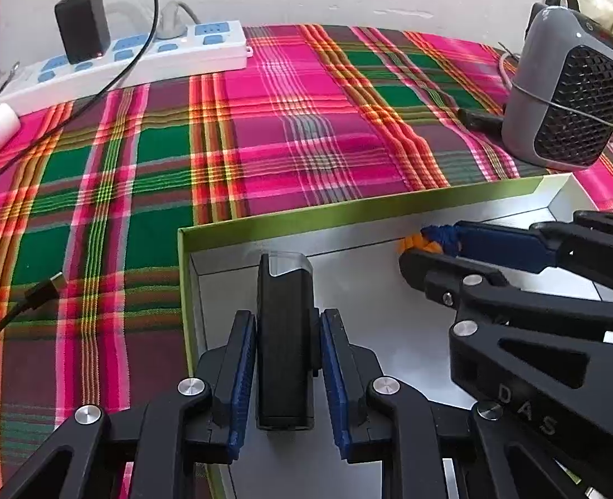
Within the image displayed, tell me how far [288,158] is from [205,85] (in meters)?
0.12

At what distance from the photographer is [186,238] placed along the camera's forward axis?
0.431 ft

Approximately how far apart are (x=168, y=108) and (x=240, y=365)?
214 millimetres

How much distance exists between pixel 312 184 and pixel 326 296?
7.2 centimetres

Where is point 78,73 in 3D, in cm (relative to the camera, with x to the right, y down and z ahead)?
(-19.8, -15.2, 22.1)

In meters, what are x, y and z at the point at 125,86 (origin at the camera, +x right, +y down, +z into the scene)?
(-0.159, -0.142, 0.247)

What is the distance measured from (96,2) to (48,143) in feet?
0.45

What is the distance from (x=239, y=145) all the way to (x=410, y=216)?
11.5cm

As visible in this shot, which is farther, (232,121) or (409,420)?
(232,121)

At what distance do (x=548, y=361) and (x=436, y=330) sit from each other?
8.3 centimetres

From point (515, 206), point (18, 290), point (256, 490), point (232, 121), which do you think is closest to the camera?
point (256, 490)

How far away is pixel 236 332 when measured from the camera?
0.341 ft

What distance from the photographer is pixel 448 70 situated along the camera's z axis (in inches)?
12.60

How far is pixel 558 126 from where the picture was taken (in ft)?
0.62

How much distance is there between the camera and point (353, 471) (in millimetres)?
112

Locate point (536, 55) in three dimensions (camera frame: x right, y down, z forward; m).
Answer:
(0.161, -0.129, 0.168)

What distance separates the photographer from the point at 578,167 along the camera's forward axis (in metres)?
0.22

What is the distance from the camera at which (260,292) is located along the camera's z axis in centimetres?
11.3

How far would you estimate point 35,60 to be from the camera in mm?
313

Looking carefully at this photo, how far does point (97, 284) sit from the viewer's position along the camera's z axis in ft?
0.47

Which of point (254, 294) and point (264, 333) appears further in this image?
point (254, 294)

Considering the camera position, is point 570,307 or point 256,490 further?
point 256,490

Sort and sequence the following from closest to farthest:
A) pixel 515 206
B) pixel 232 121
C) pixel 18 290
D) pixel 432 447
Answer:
pixel 432 447, pixel 18 290, pixel 515 206, pixel 232 121
